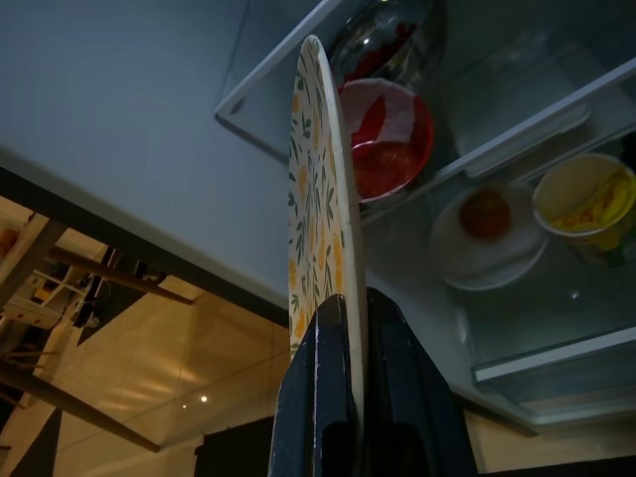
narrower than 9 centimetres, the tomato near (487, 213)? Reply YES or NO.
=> YES
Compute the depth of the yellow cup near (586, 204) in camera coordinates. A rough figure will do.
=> It's 39 centimetres away.
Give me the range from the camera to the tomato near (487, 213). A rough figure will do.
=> That's 52 centimetres.
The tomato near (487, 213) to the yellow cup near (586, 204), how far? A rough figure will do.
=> Straight line: 13 centimetres.
